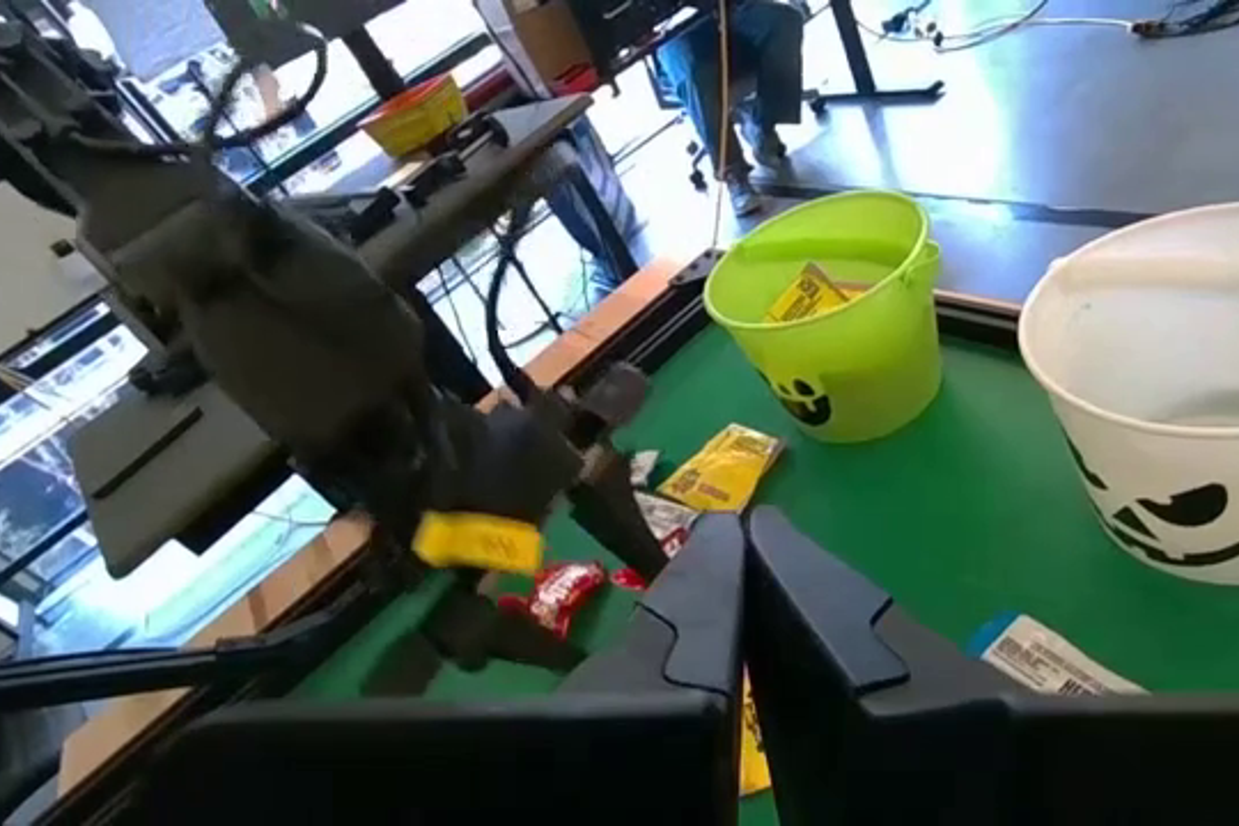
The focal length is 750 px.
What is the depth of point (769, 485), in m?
0.507
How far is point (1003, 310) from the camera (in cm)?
50.6
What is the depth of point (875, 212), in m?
0.498
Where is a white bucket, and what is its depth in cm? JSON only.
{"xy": [1214, 391], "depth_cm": 38.2}
